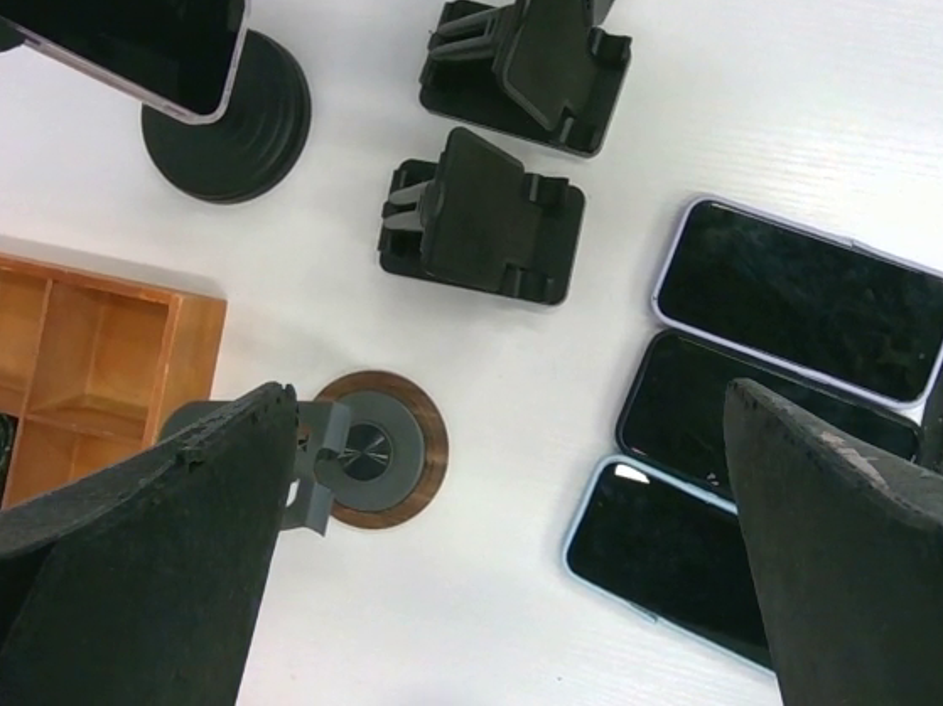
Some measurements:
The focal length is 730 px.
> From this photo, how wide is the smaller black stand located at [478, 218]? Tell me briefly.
I'd say 69 mm.
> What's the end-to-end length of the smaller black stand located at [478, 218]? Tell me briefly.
around 108 mm
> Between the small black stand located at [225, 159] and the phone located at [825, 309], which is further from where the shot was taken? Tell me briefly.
It's the small black stand.
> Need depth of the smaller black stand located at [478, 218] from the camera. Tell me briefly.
Estimated at 350 mm.
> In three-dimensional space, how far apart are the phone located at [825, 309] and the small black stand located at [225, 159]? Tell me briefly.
~364 mm
